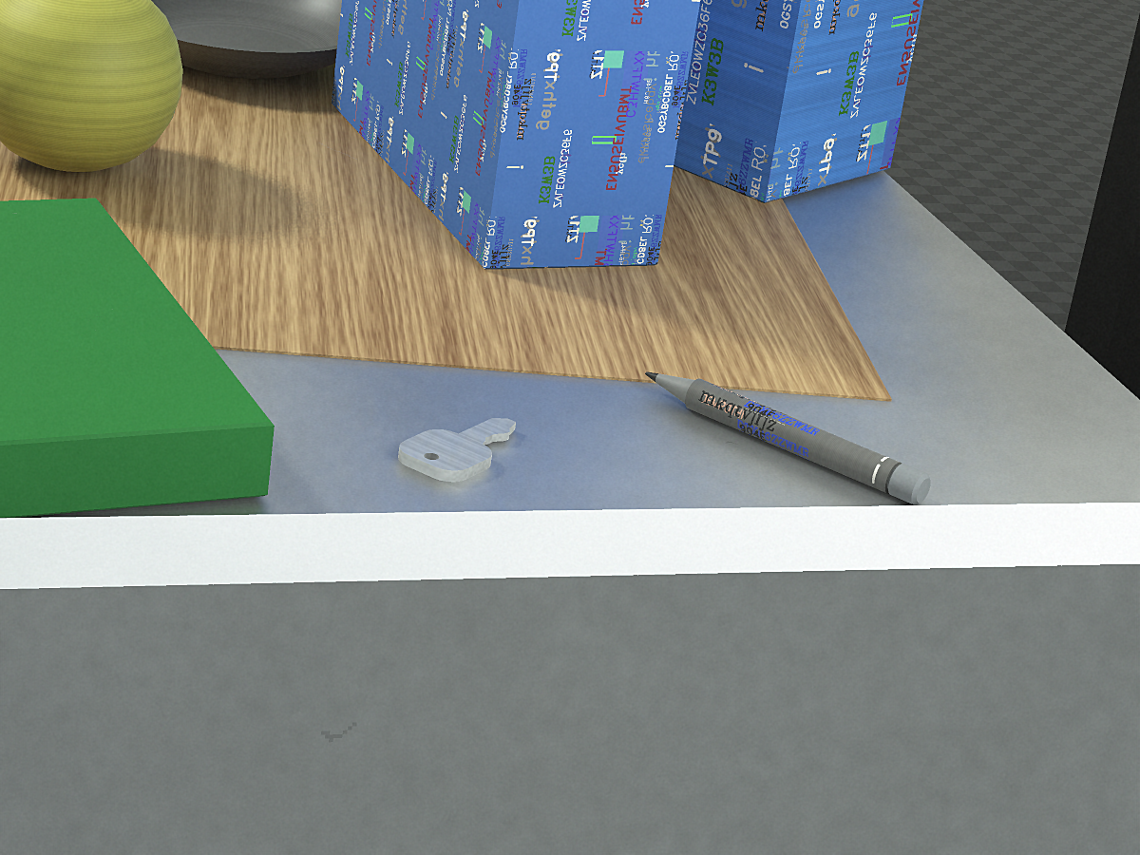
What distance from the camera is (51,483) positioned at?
60.3 centimetres

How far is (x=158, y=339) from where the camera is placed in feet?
2.16

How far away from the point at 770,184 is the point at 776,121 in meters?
0.02

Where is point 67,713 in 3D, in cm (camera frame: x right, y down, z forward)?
(-6.8, 3.9, 34.8)

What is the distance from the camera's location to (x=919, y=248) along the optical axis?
865 mm

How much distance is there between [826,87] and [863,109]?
0.03 meters

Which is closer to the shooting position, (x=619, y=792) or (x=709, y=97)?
(x=619, y=792)

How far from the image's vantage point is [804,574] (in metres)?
0.37

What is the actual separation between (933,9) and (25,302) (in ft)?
11.76

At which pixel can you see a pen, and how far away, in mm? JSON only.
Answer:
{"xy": [799, 437], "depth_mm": 693}

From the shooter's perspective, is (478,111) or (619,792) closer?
(619,792)

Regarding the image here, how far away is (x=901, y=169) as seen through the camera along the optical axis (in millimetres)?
3339

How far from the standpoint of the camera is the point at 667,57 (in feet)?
2.56

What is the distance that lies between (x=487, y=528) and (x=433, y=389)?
0.34 m

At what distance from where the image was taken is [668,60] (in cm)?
78.2

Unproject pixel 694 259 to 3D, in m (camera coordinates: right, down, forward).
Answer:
(0.040, -0.054, 0.823)

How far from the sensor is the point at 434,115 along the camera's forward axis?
0.82 meters
